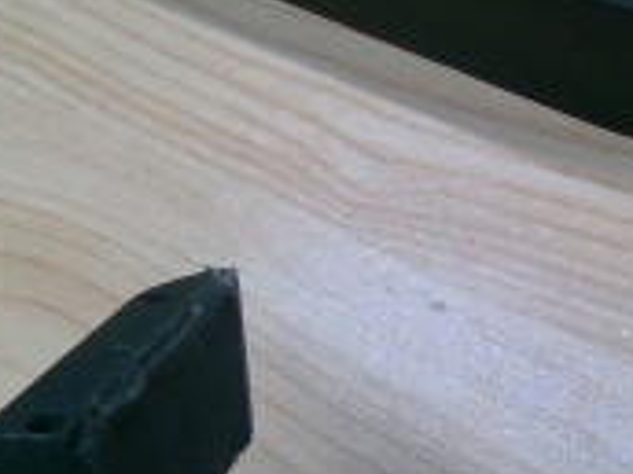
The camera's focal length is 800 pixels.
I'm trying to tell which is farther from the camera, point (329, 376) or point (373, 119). point (373, 119)
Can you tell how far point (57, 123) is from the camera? 178 mm.
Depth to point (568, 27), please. I'd estimate 143 mm.
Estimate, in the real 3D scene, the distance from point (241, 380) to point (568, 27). About 92 mm apart.
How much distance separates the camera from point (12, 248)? 159 mm or so.
